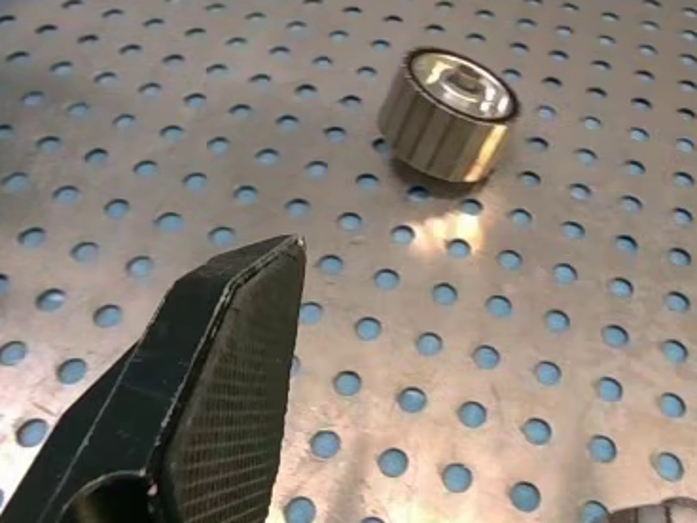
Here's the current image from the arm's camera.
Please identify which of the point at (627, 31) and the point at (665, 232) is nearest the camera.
the point at (665, 232)
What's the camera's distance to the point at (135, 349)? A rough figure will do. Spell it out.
seven centimetres
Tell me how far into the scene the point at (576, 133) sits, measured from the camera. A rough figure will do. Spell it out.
twenty-two centimetres
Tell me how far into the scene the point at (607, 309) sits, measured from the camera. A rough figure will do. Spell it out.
eighteen centimetres
